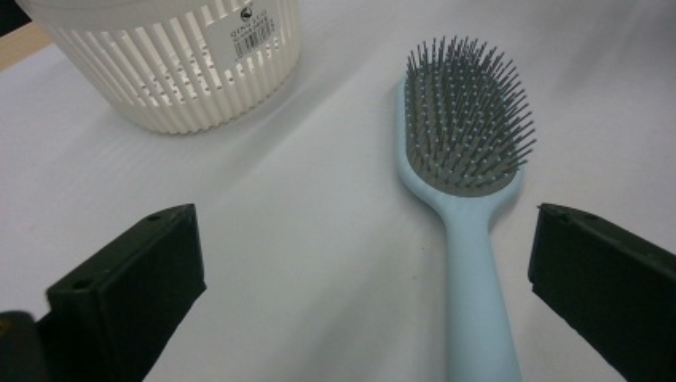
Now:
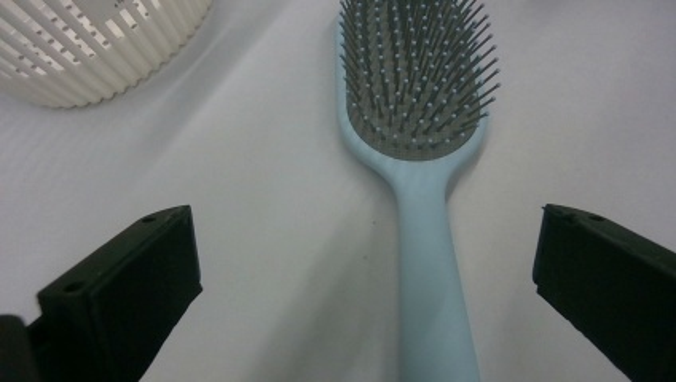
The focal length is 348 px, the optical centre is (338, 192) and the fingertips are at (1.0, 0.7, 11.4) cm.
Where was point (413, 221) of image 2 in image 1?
[461, 245]
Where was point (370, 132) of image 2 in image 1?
[426, 171]
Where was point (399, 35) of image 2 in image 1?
[454, 98]
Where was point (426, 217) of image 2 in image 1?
[472, 243]
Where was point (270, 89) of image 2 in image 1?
[338, 135]
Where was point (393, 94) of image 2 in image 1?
[446, 142]
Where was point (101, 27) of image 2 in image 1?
[208, 77]
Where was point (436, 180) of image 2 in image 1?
[480, 214]
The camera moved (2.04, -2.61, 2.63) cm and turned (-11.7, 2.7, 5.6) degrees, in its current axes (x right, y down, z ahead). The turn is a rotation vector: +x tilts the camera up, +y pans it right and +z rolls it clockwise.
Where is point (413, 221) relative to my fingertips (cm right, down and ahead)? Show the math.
In image 1: (461, 245)
Lens distortion: small
Without the rotation = (461, 245) rotated by (11.7, -2.7, -5.6) degrees = (443, 162)
Shift in y = 162 - 221 = -59 px
Pixels from centre = 162 - 192 = -30 px
Depth = (focal length * move down - pixels from centre * move ahead) / shift = (348 * (-2.61) - (-30) * 2.63) / (-59) = (-908.28 - (-78.9)) / (-59) = -829.38 / (-59) = 14.1 cm
Right of the camera = (x - centre x) * depth / focal length = (413 - 338) * 14.1 / 348 = 3.0 cm
Down from the camera = (y - centre y) * depth / focal length = (221 - 192) * 14.1 / 348 = 1.2 cm
Offset = (right, down, depth) - fingertips = (3.0, 1.2, 14.1) - (1.0, 0.7, 11.4) = (2.0, 0.5, 2.7) cm
Between the fingers? no
